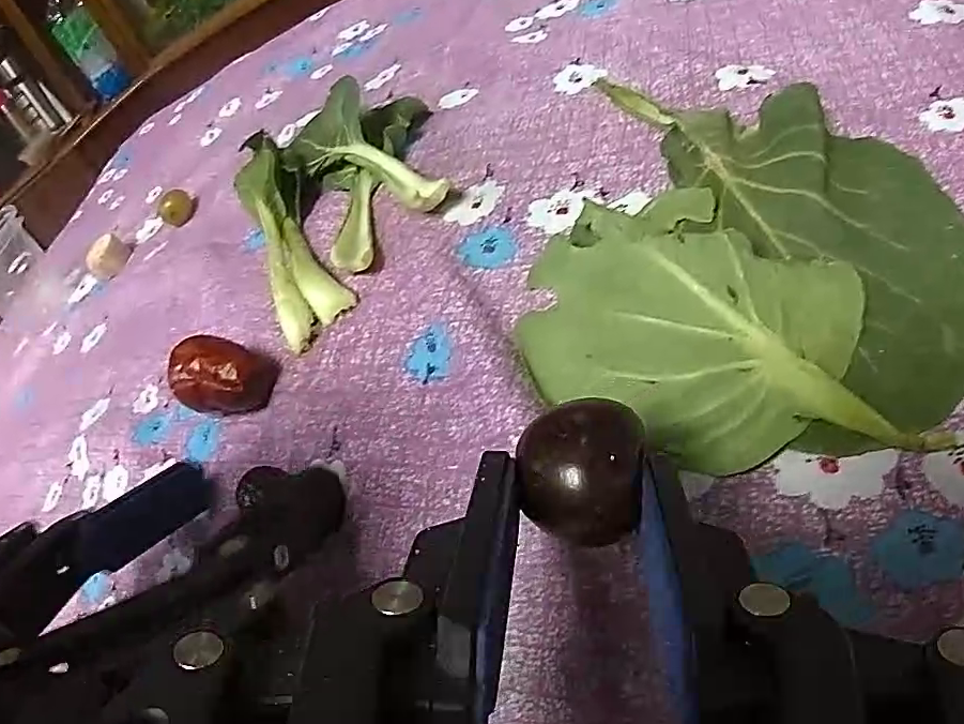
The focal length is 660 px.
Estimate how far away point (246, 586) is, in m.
0.120
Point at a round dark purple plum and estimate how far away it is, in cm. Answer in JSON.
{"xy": [580, 468], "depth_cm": 11.2}
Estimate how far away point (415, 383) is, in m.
0.196
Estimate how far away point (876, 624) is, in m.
0.106
